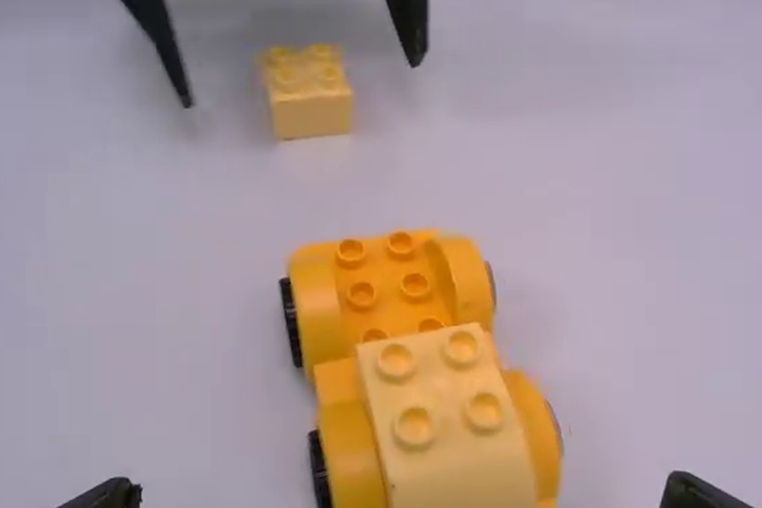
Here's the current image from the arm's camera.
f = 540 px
Q: If the robot exchanged the positions of the pale yellow block seen at (447, 429) and the plain yellow plastic block seen at (309, 87), would the pale yellow block seen at (447, 429) appear on the left or right of the plain yellow plastic block seen at (309, 87)?
A: Left.
Q: Cutting away the image from the top down, is the plain yellow plastic block seen at (309, 87) gone before the pale yellow block seen at (447, 429)?
A: Yes.
Q: Suppose the pale yellow block seen at (447, 429) is dragged straight away from the plain yellow plastic block seen at (309, 87). Which way does it move in the camera's view, right or left?
A: Right.
Q: Would a camera move just long enough to touch the plain yellow plastic block seen at (309, 87) be too short to touch the pale yellow block seen at (447, 429)?
A: No.
Q: Taking image rows numbered from the top, is the row of the plain yellow plastic block seen at (309, 87) minus the row of the pale yellow block seen at (447, 429) positive or negative?
A: Negative.
